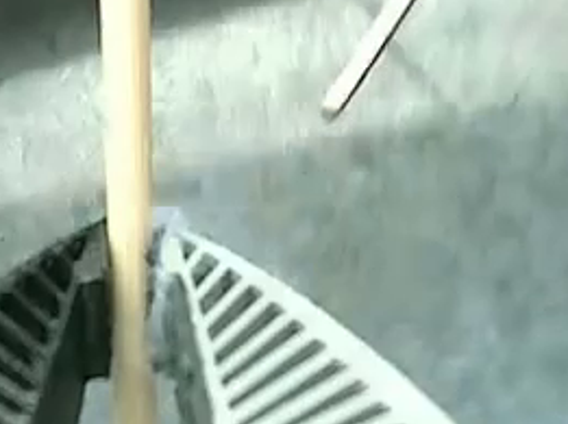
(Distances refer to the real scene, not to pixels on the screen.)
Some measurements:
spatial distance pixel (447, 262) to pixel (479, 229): 1.3 cm
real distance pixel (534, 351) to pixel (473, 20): 9.1 cm
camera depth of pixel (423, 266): 27.2 cm
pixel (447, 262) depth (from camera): 27.2 cm
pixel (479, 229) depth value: 27.4 cm
